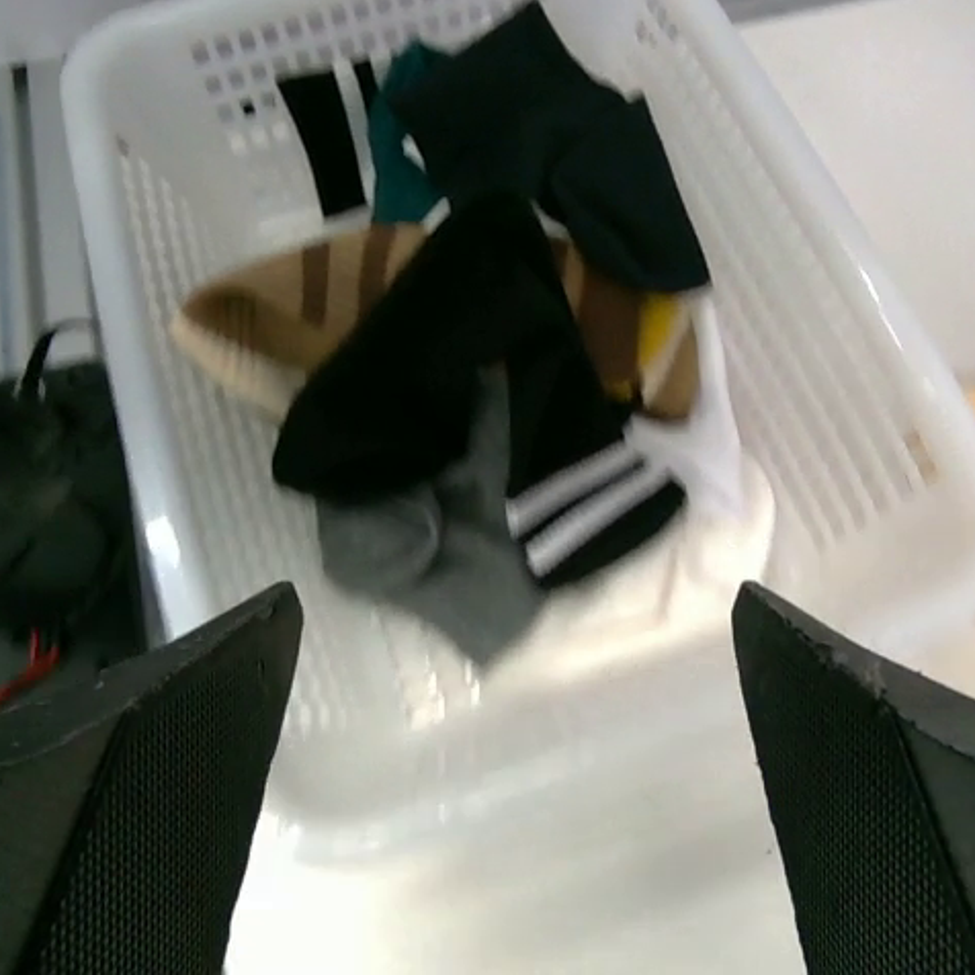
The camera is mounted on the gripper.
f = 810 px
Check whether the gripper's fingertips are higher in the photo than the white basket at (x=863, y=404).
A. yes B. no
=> B
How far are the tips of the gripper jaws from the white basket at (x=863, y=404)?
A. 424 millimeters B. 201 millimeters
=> B
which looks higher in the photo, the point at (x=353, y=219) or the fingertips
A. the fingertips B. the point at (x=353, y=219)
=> B
